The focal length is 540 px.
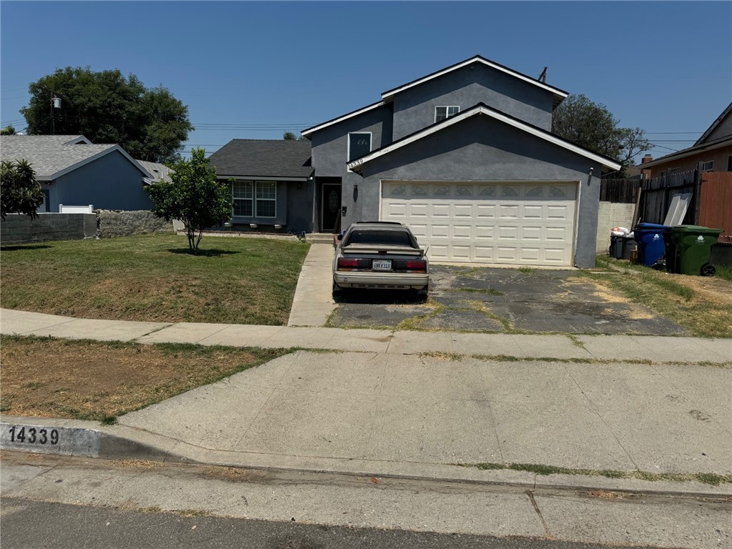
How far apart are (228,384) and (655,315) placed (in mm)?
7549

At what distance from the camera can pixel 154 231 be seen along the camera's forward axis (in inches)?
1000

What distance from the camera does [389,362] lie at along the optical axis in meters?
7.04

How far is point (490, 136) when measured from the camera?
15.3m

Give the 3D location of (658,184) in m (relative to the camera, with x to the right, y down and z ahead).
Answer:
(9.74, -3.01, 17.89)

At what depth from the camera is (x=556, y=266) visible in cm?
1512

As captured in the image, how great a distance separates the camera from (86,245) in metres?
17.7

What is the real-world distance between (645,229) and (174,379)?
13145 millimetres

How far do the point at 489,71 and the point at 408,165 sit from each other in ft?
25.1

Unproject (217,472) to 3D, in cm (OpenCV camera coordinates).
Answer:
(-124, 166, 450)

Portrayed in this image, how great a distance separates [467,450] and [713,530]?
1.87 metres

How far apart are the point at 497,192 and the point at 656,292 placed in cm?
546

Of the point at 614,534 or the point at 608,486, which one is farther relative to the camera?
the point at 608,486

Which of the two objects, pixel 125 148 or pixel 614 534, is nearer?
pixel 614 534

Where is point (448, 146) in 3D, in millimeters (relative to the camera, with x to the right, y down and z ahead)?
(2373, -3667, 15445)

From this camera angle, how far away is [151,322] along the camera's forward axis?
9172mm

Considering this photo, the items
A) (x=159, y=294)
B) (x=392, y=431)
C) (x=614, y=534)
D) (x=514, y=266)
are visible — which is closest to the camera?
(x=614, y=534)

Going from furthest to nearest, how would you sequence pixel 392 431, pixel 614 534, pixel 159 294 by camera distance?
pixel 159 294 > pixel 392 431 > pixel 614 534

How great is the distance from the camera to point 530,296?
11.3 meters

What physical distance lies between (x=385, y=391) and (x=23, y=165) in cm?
1478

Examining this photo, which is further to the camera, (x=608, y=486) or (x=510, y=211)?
(x=510, y=211)

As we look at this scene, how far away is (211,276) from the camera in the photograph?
37.9 ft

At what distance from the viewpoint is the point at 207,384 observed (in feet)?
20.3
